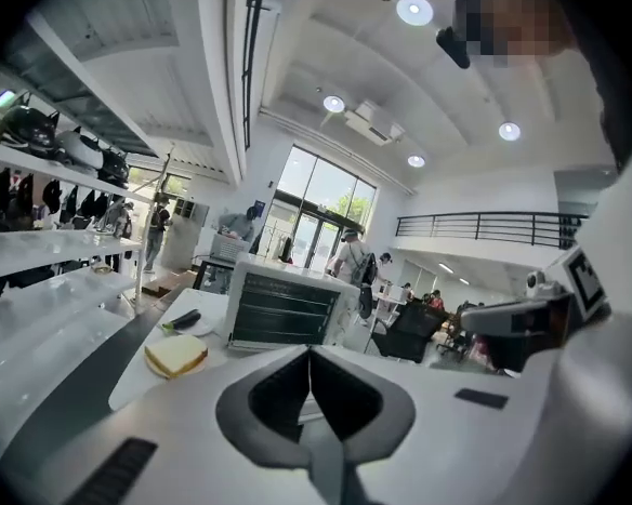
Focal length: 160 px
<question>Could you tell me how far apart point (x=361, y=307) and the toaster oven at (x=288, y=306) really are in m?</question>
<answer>1.87m.</answer>
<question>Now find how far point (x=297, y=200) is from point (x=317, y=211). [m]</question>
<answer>0.78m.</answer>
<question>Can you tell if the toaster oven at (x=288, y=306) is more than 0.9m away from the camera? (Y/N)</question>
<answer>N.</answer>
